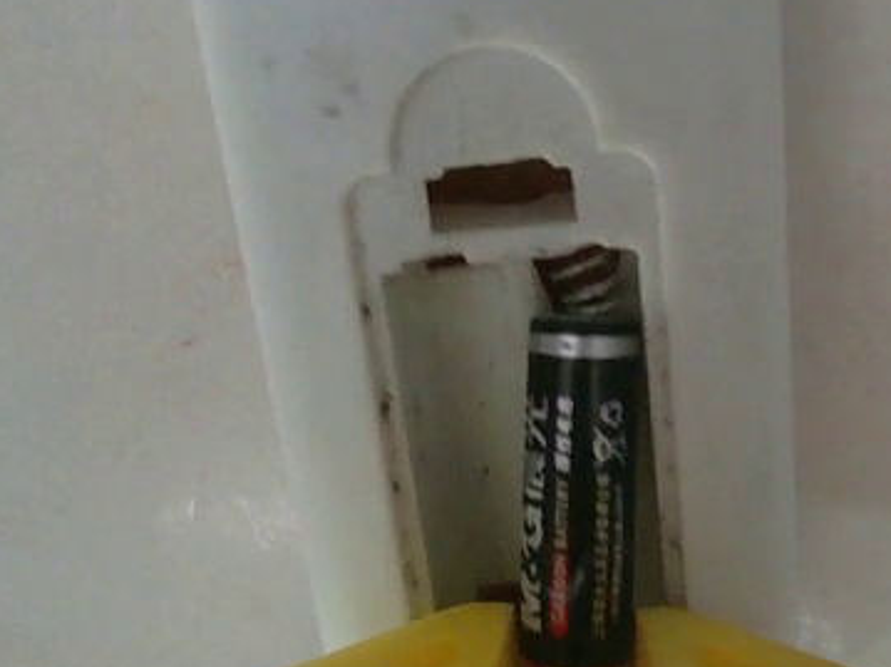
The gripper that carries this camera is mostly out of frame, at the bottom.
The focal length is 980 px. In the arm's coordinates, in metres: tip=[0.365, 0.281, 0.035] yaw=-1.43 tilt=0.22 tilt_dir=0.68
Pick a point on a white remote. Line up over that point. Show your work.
White remote: at (497, 33)
Where the gripper would land: (577, 650)
Offset right in the image ~ -0.007 m
Offset up in the image ~ 0.058 m
Image right, in the arm's axes = (cos(yaw), sin(yaw)) = (cos(-1.43), sin(-1.43)) = (0.140, -0.990)
Image up, in the arm's axes = (-sin(yaw), cos(yaw)) = (0.990, 0.140)
Move = offset right * image right + offset up * image up = -0.007 * (0.140, -0.990) + 0.058 * (0.990, 0.140) = (0.056, 0.015) m
Target = tip + move = (0.365, 0.281) + (0.056, 0.015) = (0.421, 0.296) m
Distance to move = sqrt(0.056**2 + 0.015**2) = 0.058 m
Already lined up (within 0.02 m)? 0.058 >= 0.02, so no
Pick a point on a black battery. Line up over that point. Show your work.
Black battery: at (582, 502)
Where the gripper would land: (577, 650)
Offset right in the image ~ 0.001 m
Offset up in the image ~ 0.019 m
Image right, in the arm's axes = (cos(yaw), sin(yaw)) = (cos(-1.43), sin(-1.43)) = (0.140, -0.990)
Image up, in the arm's axes = (-sin(yaw), cos(yaw)) = (0.990, 0.140)
Move = offset right * image right + offset up * image up = 0.001 * (0.140, -0.990) + 0.019 * (0.990, 0.140) = (0.019, 0.002) m
Target = tip + move = (0.365, 0.281) + (0.019, 0.002) = (0.384, 0.283) m
Distance to move = sqrt(0.019**2 + 0.002**2) = 0.019 m
Already lined up (within 0.02 m)? 0.019 < 0.02, so yes
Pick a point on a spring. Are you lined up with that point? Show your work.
Spring: at (582, 273)
Where the gripper would land: (577, 650)
Offset right in the image ~ 0.000 m
Offset up in the image ~ 0.037 m
Image right, in the arm's axes = (cos(yaw), sin(yaw)) = (cos(-1.43), sin(-1.43)) = (0.140, -0.990)
Image up, in the arm's axes = (-sin(yaw), cos(yaw)) = (0.990, 0.140)
Move = offset right * image right + offset up * image up = 0.000 * (0.140, -0.990) + 0.037 * (0.990, 0.140) = (0.037, 0.005) m
Target = tip + move = (0.365, 0.281) + (0.037, 0.005) = (0.402, 0.286) m
Distance to move = sqrt(0.037**2 + 0.005**2) = 0.037 m
Lined up (within 0.02 m)? 0.037 >= 0.02, so no
